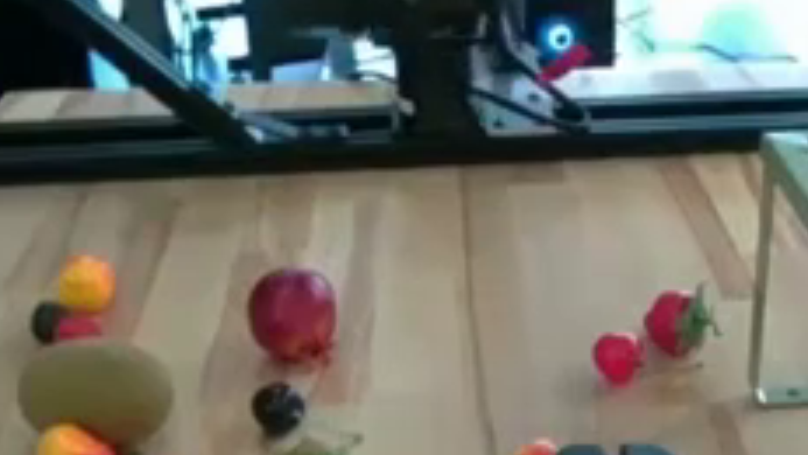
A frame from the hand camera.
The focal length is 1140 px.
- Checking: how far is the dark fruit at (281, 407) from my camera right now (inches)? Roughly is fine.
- ~21 in
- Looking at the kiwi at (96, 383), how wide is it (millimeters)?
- ~41 mm
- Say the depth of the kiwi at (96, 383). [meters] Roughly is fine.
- ~0.51 m
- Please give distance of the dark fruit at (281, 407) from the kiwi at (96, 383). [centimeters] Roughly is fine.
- ~8 cm
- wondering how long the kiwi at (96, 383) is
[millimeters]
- ~68 mm
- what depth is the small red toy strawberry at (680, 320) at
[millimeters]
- ~587 mm
